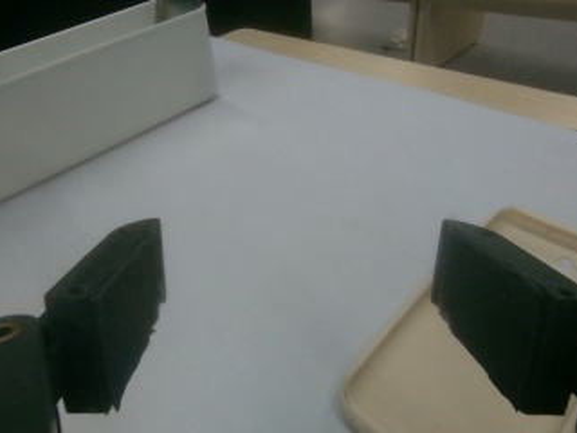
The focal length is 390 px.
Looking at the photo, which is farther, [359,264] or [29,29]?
[29,29]

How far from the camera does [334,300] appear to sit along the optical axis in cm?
23.0

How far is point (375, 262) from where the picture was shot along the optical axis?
248mm

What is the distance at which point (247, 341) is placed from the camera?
0.216m

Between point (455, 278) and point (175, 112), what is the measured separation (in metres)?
0.377

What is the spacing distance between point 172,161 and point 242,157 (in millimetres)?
66

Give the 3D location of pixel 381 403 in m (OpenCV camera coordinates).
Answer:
(0.043, 0.087, 0.185)

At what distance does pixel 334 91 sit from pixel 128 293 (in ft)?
1.276

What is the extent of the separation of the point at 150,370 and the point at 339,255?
0.131m

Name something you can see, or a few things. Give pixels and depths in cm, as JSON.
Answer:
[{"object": "beige case", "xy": [413, 399], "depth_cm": 18.5}]

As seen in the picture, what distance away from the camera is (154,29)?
355mm

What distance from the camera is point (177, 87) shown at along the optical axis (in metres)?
0.398

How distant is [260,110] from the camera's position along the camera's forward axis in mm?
407

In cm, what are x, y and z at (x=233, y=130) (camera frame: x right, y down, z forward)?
(-5.5, -8.5, 38.5)

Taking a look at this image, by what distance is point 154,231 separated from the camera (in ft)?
0.285

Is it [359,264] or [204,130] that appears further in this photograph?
[204,130]

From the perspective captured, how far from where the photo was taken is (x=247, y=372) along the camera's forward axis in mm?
203

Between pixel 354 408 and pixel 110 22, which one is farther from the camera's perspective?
pixel 110 22
